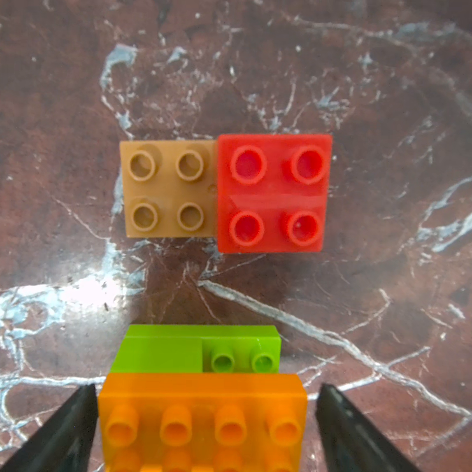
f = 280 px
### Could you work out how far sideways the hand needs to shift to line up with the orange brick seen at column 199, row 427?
Left by 0.2 cm

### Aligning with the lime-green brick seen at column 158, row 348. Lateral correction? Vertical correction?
Left by 1.8 cm and up by 0.9 cm

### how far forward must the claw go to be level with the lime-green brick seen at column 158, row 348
1.2 cm

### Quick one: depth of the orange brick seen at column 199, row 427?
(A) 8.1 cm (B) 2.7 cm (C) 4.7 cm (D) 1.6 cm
A

